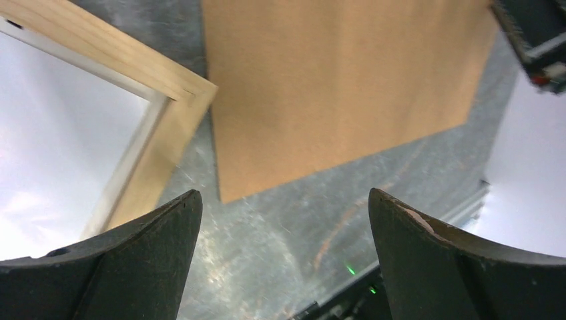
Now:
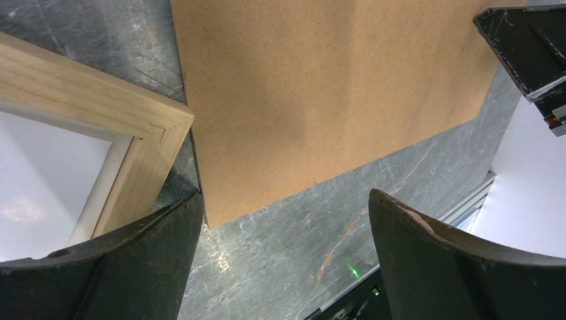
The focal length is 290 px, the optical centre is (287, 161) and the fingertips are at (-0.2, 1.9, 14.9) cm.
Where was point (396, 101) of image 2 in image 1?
[386, 101]
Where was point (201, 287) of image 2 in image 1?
[205, 254]
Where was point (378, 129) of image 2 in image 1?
[370, 125]
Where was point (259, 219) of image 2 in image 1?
[262, 193]
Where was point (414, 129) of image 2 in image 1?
[405, 129]
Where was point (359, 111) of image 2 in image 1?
[352, 107]
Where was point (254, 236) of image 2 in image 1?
[256, 210]
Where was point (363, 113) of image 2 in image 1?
[356, 110]
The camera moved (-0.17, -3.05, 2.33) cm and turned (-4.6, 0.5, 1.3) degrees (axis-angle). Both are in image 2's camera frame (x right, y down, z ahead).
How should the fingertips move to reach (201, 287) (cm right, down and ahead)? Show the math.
In image 1: (205, 254)
Lens distortion: small
Corrected for the turn = (205, 254) rotated by (4.6, -0.5, -1.3) degrees = (206, 231)
Disparity in y = 231 - 287 = -56 px
Pixels from centre = 231 - 161 = 70 px
Depth = (focal length * move down - pixels from centre * move ahead) / disparity = (290 * (-3.05) - 70 * 2.33) / (-56) = (-884.5 - 163.1) / (-56) = -1047.6 / (-56) = 18.7 cm
Right of the camera = (x - centre x) * depth / focal length = (201 - 287) * 18.7 / 290 = -5.5 cm
Down from the camera = (y - centre y) * depth / focal length = (287 - 161) * 18.7 / 290 = 8.1 cm
From the fingertips = (right, down, depth) - fingertips = (-5.5, 8.1, 18.7) - (-0.2, 1.9, 14.9) = (-5.3, 6.2, 3.8) cm
Would the fingertips close on that exact spot? no
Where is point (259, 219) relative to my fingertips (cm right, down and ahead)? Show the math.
In image 1: (262, 193)
Lens distortion: small
Corrected for the turn = (262, 193) rotated by (4.6, -0.5, -1.3) degrees = (260, 170)
Disparity in y = 170 - 219 = -49 px
Pixels from centre = 170 - 161 = 9 px
Depth = (focal length * move down - pixels from centre * move ahead) / disparity = (290 * (-3.05) - 9 * 2.33) / (-49) = (-884.5 - 20.97) / (-49) = -905.47 / (-49) = 18.5 cm
Right of the camera = (x - centre x) * depth / focal length = (259 - 287) * 18.5 / 290 = -1.8 cm
Down from the camera = (y - centre y) * depth / focal length = (219 - 161) * 18.5 / 290 = 3.7 cm
From the fingertips = (right, down, depth) - fingertips = (-1.8, 3.7, 18.5) - (-0.2, 1.9, 14.9) = (-1.6, 1.8, 3.6) cm
Would the fingertips close on that exact spot? no
